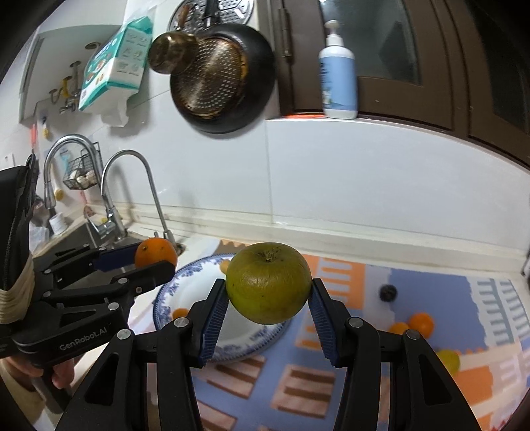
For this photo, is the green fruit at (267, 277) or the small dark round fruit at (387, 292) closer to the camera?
green fruit
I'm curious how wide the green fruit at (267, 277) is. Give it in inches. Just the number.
1.8
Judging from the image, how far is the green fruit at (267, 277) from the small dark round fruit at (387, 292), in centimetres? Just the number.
24.8
